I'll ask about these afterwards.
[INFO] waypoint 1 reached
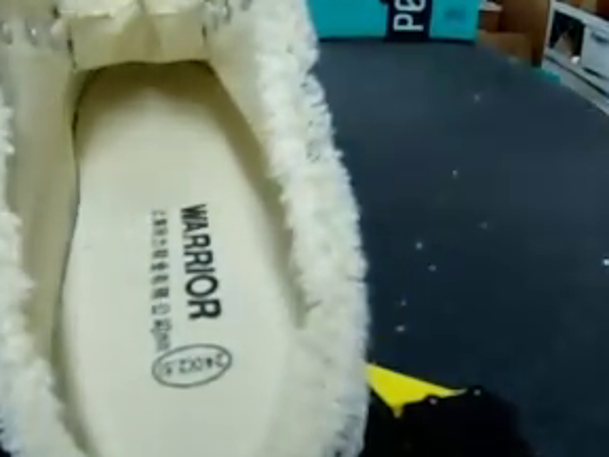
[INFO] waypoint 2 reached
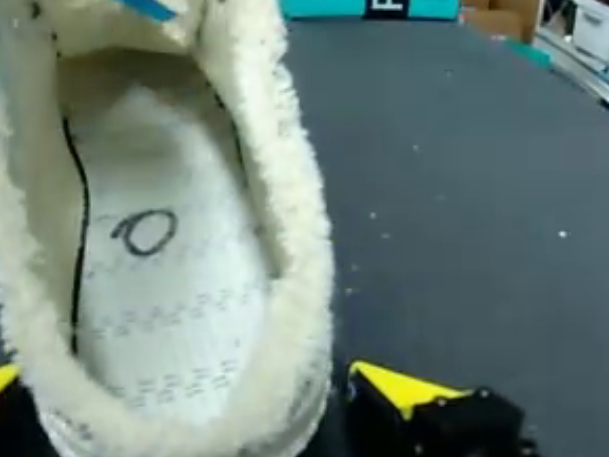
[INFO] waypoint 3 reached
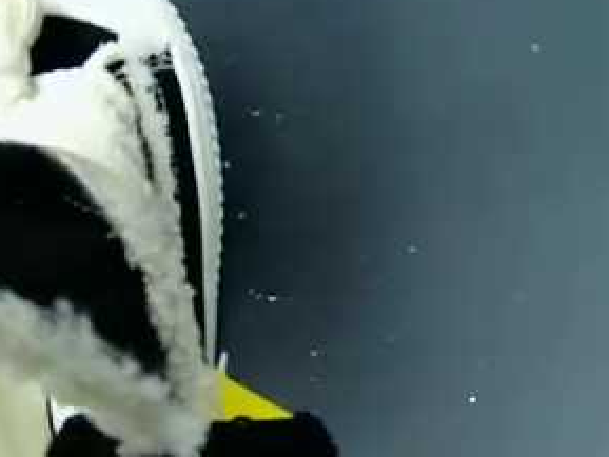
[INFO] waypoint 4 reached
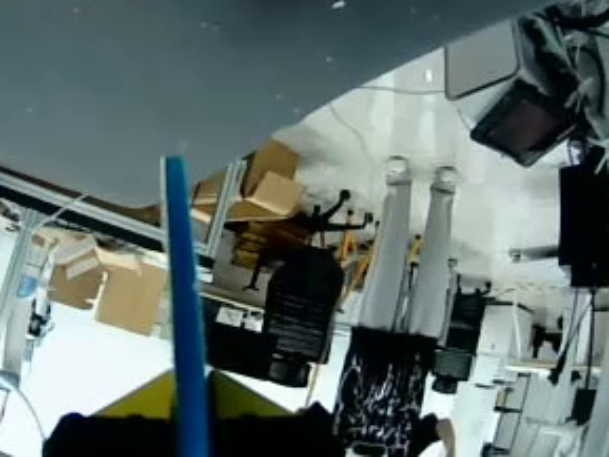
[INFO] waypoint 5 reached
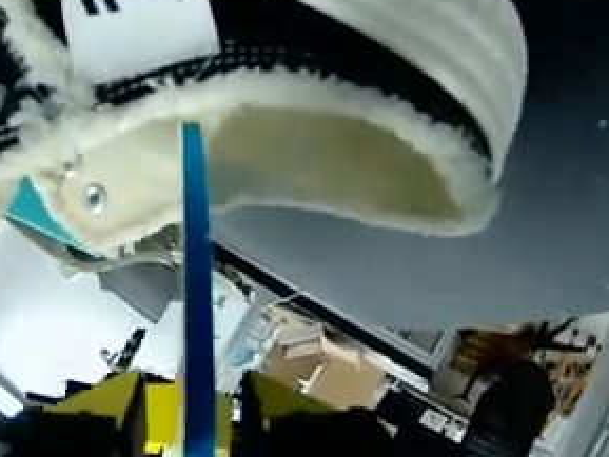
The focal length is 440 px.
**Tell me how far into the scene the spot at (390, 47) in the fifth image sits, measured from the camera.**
Roughly 8.5 centimeters from the viewpoint.

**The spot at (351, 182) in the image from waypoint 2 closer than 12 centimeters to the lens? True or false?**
false

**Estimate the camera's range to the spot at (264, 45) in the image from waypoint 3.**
Somewhere near 17.3 centimeters.

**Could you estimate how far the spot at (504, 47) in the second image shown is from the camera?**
It's about 42.0 centimeters away.

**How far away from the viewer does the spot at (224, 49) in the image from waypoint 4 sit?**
25.0 centimeters.

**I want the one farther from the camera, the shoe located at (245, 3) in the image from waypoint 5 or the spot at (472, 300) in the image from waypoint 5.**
The spot at (472, 300) in the image from waypoint 5, I'd say.

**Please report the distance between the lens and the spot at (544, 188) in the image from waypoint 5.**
Somewhere near 15.4 centimeters.

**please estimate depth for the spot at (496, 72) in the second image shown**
Close to 34.2 centimeters.

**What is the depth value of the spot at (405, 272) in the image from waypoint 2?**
Close to 15.7 centimeters.

